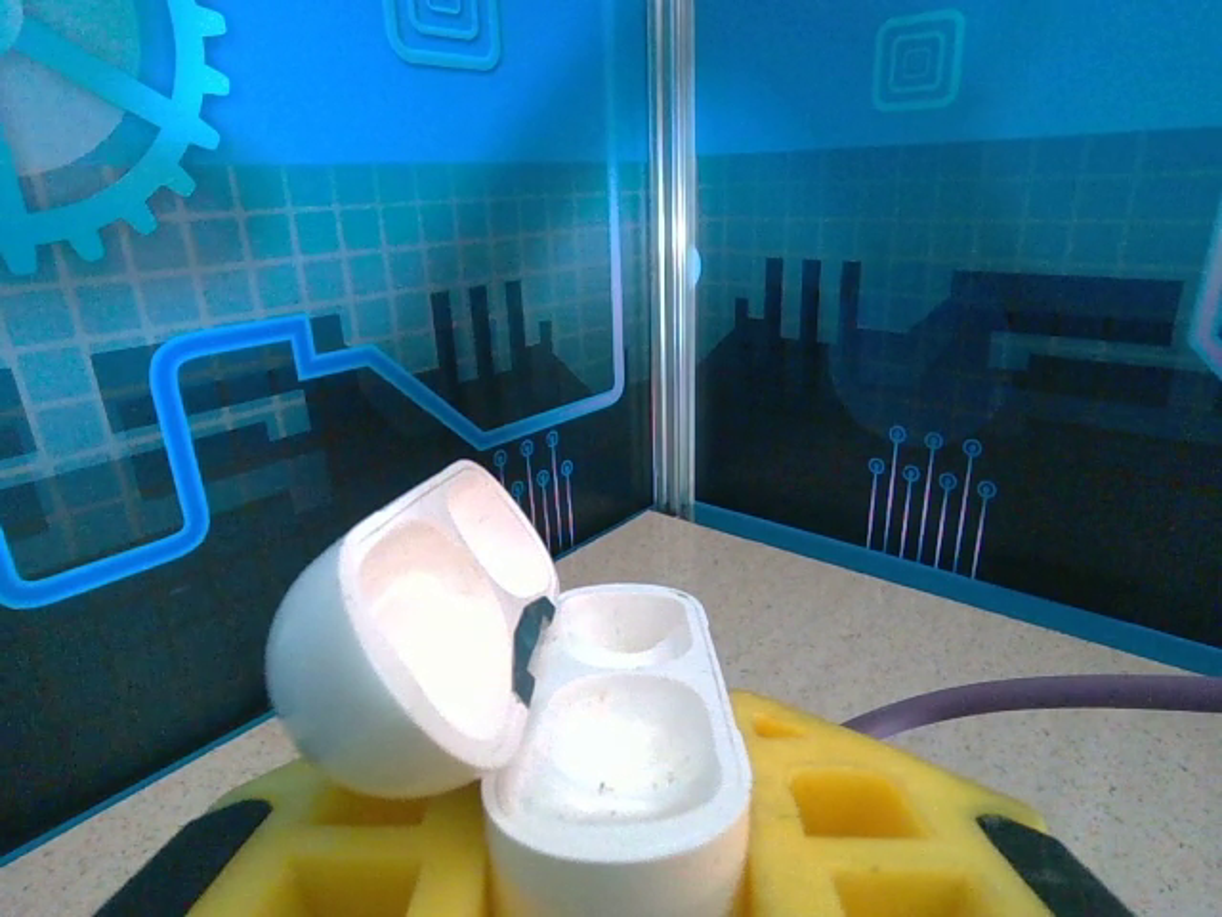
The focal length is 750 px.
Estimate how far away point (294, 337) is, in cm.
56.2
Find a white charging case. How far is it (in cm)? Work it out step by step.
Pixel: (430, 660)
Opposite edges: (337, 545), (741, 874)
Apparent span = √((741 - 337)² + (874 - 545)²) = 521 px
Actual span ≈ 3.9 cm
Depth = focal length · actual span / apparent span = 750 · 3.9 / 521 = 5.6 cm
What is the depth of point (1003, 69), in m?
0.61
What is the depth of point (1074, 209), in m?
0.60
